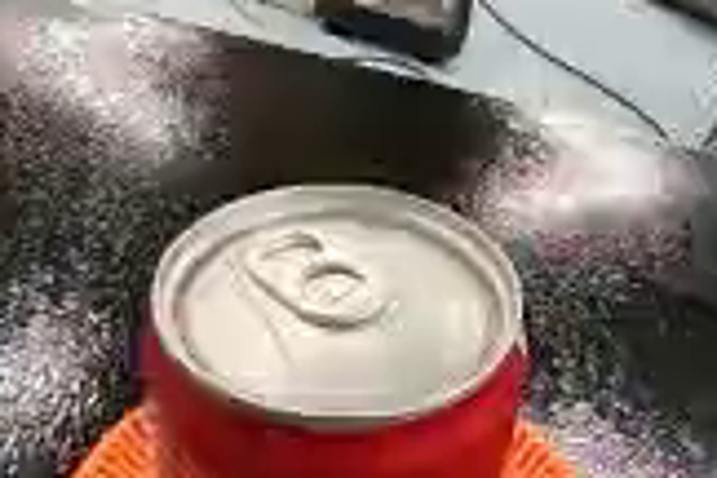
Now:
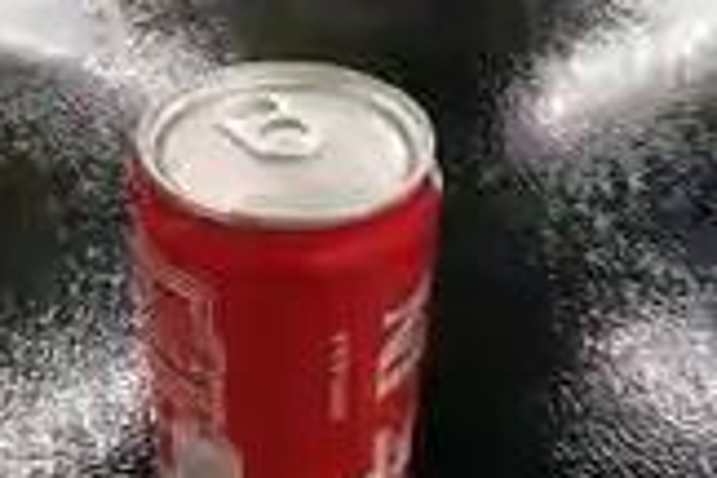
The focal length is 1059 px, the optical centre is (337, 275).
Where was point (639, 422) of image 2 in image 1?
out of view
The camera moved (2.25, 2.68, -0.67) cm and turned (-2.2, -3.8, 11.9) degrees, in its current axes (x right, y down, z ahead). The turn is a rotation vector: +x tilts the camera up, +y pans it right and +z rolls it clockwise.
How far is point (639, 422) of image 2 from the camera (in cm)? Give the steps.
In image 1: out of view, so can't triangulate
Depth ≈ 28.5 cm
